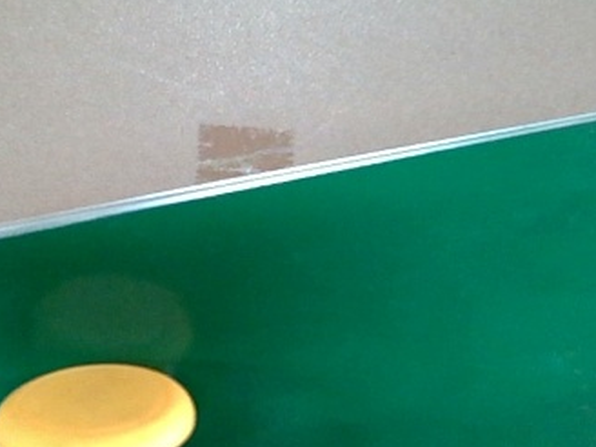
- the spot at (35,139) camera range (cm): 20.9
- range to the spot at (515,82) (cm): 22.7
- dist the spot at (515,82) to the spot at (189,173) (cm): 10.5
- distance from camera to the spot at (169,11) (cm): 21.0
